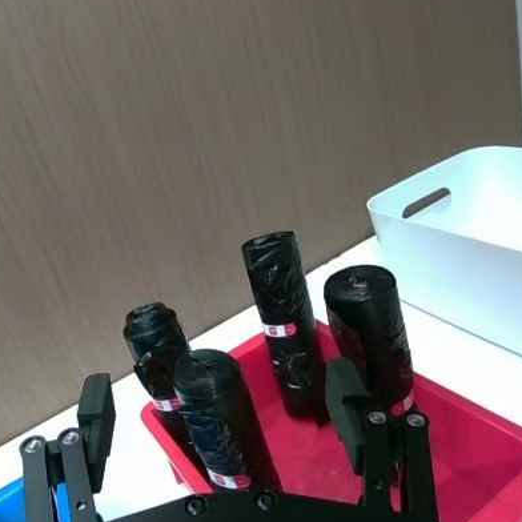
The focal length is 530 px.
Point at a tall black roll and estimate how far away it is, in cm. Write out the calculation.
Pixel: (270, 255)
Opposite edges: (266, 235), (311, 416)
Apparent size = sqrt((311 - 266)^2 + (416 - 235)^2) = 187 px
Real size ≈ 16.2 cm
Distance from the camera = focal length * real size / apparent size = 530 * 16.2 / 187 = 45.9 cm
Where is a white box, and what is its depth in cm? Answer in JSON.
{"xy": [513, 257], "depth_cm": 41.0}
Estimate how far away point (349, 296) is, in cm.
33.0
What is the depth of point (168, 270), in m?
0.613
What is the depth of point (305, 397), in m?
0.446
